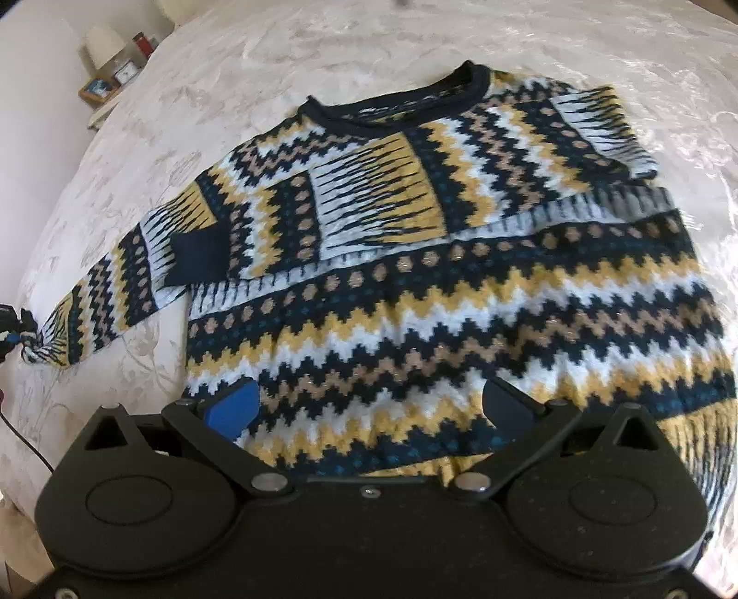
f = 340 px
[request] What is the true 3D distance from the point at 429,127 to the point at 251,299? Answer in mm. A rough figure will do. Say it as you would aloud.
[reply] Two hundred six millimetres.
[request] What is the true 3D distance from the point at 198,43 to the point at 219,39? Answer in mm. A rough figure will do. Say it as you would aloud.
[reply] One hundred twenty-six millimetres.
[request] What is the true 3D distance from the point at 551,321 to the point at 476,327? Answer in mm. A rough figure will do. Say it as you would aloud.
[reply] Forty-six millimetres.
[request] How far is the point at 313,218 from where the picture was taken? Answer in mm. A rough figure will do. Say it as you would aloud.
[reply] Two hundred fifty-five millimetres.
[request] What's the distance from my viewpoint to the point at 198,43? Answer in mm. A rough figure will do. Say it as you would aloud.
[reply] Six hundred nine millimetres.
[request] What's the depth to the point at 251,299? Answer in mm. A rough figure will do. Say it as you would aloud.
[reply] Two hundred forty-five millimetres.
